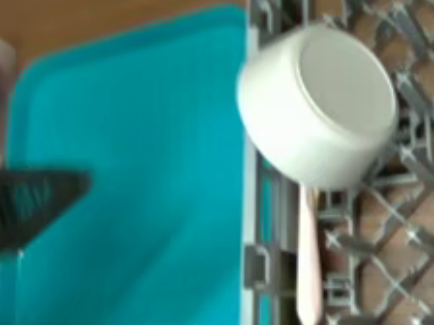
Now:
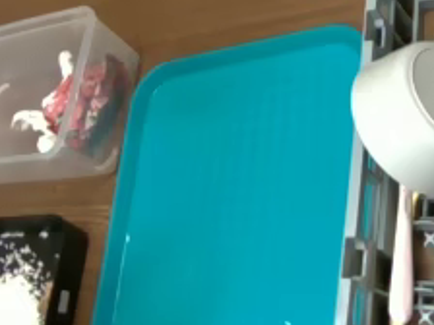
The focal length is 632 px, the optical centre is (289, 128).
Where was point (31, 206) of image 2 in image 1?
out of view
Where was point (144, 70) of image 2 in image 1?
[22, 66]
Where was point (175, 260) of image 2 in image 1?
[73, 272]
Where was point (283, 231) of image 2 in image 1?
[186, 232]
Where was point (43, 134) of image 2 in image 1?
out of view
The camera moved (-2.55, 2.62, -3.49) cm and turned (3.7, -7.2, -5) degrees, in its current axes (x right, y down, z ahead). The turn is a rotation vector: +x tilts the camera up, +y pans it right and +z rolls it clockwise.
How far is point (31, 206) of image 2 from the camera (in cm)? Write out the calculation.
In image 1: out of view, so can't triangulate
Depth by eye ≈ 78.6 cm
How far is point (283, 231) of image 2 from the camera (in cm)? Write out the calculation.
In image 1: (186, 232)
Lens distortion: small
Without the rotation = (186, 232) rotated by (-3.7, 7.2, 5) degrees = (255, 267)
Shift in y = 267 - 231 = 36 px
Pixels from centre = 267 - 128 = 139 px
Depth = (focal length * move down - pixels from centre * move ahead) / shift = (632 * 2.62 - 139 * (-3.49)) / 36 = (1655.84 - (-485.11)) / 36 = 2140.95 / 36 = 59.5 cm
